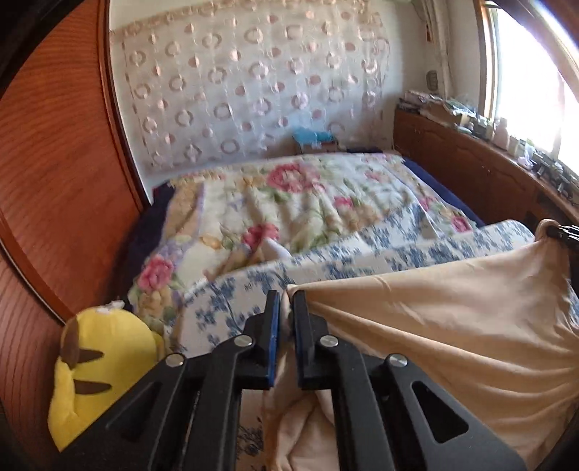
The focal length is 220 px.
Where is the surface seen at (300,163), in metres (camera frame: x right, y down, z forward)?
(0.067, -0.406, 1.128)

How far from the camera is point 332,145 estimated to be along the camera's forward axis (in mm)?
1595

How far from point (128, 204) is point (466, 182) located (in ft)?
6.481

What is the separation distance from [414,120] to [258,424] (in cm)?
210.2

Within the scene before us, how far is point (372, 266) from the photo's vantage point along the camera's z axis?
25.8 centimetres

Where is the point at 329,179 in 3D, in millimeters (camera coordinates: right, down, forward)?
(191, -281, 988)

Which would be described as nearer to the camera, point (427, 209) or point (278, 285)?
point (278, 285)

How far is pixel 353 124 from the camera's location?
1694mm

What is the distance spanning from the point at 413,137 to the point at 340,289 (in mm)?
2004

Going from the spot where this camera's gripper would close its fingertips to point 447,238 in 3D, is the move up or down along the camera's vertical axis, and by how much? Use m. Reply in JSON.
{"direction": "up", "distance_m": 0.039}

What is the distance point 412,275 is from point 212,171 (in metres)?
1.141

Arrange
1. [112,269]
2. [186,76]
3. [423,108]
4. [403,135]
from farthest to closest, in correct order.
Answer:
[403,135] → [423,108] → [186,76] → [112,269]

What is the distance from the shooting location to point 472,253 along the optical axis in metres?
0.253

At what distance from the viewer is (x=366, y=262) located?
0.264 metres

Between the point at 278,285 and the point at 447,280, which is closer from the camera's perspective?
the point at 447,280

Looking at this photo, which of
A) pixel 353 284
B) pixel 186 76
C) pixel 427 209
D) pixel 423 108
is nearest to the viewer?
pixel 353 284

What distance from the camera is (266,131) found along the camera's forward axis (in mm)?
1660

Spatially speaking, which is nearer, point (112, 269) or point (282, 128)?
point (112, 269)

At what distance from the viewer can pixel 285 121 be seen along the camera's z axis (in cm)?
163.4

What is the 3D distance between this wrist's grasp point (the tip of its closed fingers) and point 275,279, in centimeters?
12.6

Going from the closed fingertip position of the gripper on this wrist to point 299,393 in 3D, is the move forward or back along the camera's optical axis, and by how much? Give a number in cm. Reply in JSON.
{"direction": "back", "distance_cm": 1.8}

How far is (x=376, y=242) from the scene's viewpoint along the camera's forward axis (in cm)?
41.9

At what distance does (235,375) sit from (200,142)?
1880 millimetres

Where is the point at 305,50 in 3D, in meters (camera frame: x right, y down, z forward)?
(0.141, -1.479, 1.255)

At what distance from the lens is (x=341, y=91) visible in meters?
1.511

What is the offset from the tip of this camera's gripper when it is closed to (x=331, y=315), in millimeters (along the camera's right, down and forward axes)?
(30, 15, 11)

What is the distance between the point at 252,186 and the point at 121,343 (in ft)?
2.752
